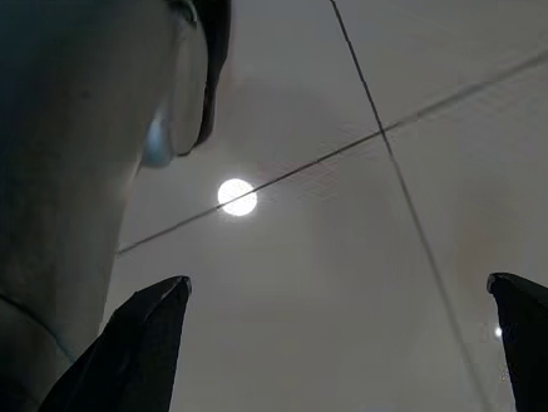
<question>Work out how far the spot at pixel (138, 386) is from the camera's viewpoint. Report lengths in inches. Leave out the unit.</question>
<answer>3.1</answer>
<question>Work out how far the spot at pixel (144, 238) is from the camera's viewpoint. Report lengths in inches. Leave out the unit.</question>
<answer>25.9</answer>
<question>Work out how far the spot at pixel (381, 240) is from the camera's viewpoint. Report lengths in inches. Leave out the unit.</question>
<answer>25.7</answer>
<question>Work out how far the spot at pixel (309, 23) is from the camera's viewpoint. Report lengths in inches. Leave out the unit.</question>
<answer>22.5</answer>
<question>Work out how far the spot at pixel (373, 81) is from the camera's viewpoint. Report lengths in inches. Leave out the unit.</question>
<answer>23.3</answer>
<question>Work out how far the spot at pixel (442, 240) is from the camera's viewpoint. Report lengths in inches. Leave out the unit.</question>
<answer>25.6</answer>
